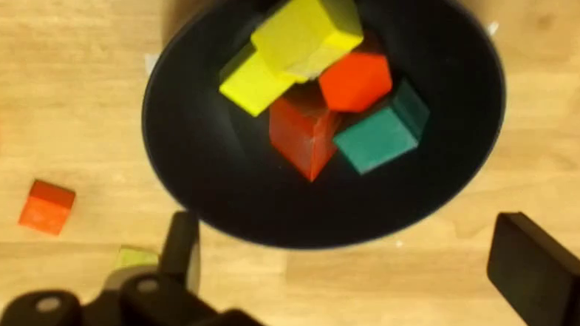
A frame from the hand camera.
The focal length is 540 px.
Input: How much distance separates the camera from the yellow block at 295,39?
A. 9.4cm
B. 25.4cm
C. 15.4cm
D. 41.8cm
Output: B
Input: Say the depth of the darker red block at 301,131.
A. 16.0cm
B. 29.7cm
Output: B
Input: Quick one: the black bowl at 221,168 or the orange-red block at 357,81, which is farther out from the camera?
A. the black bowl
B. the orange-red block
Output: A
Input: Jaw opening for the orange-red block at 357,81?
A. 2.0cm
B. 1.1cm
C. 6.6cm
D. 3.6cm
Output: D
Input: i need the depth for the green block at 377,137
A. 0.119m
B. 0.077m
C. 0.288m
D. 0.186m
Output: C
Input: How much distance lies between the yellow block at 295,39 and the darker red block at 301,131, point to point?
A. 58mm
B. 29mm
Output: A
